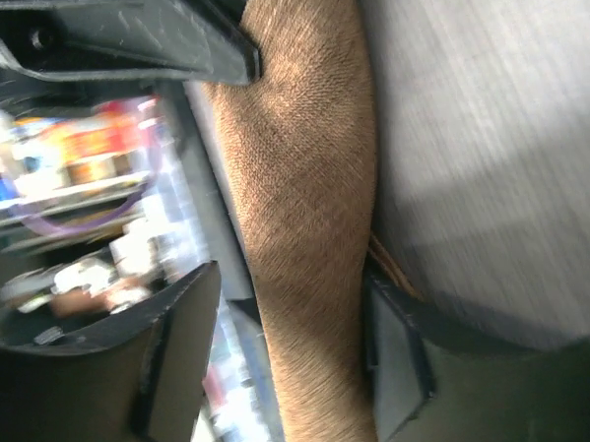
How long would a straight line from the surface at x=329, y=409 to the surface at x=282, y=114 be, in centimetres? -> 9.7 centimetres
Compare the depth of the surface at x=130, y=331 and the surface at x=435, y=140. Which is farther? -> the surface at x=435, y=140
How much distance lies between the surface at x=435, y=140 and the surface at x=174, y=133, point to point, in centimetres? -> 33.0 centimetres
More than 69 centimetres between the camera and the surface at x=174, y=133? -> no
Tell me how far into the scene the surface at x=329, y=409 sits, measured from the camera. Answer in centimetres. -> 12.8 centimetres
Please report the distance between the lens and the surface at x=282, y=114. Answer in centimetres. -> 11.6 centimetres
